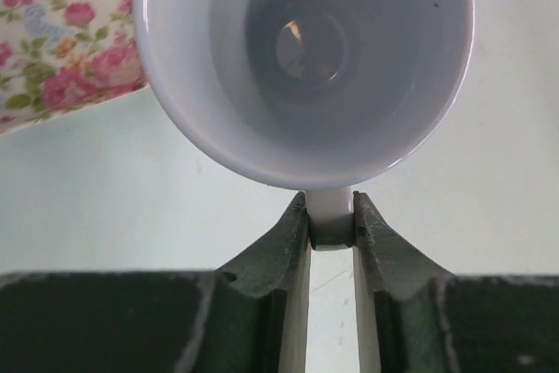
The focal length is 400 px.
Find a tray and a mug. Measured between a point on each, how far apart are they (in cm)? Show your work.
Tray: pixel (39, 59), depth ≈ 22.5 cm
Mug: pixel (304, 22), depth ≈ 13.4 cm
Gap across the image ≈ 15.8 cm
Depth gap = 22.5 - 13.4 = 9.1 cm
Total distance = √(gap across the image² + depth gap²) = √(15.8² + 9.1²) = 18.2 cm
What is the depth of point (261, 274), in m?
0.076
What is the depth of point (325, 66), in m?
0.135
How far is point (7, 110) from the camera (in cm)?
21.8
